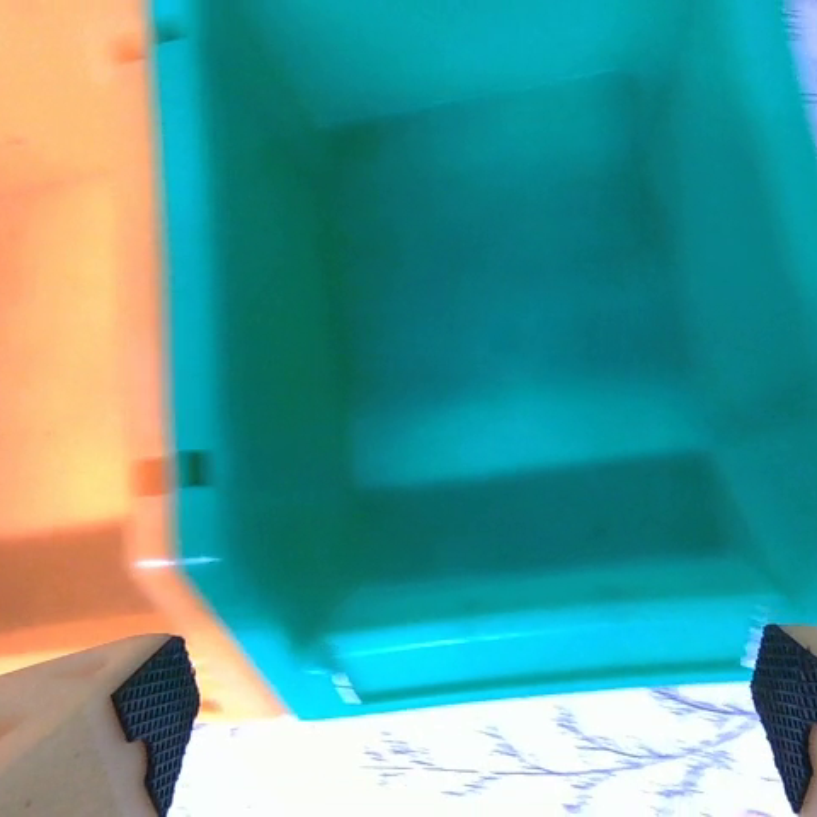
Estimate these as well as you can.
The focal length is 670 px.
the green container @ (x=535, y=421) distance (gripper tips) (meters):
0.10
